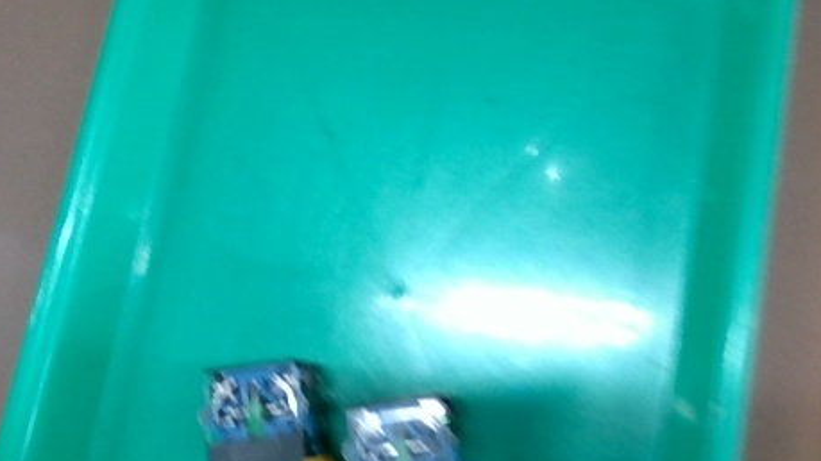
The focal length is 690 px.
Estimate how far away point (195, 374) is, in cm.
26.6
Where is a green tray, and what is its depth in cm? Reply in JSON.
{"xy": [446, 149], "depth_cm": 27.2}
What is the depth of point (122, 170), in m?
0.27
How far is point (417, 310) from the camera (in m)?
0.26
